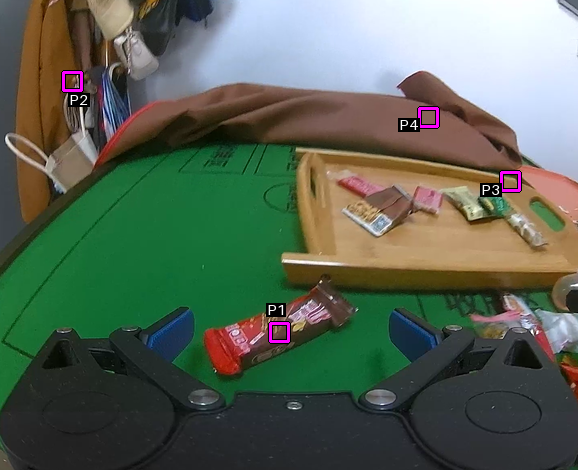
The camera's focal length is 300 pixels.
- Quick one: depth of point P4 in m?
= 0.559
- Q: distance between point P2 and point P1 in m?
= 0.911
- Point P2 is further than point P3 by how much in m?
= 0.223
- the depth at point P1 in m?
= 0.173
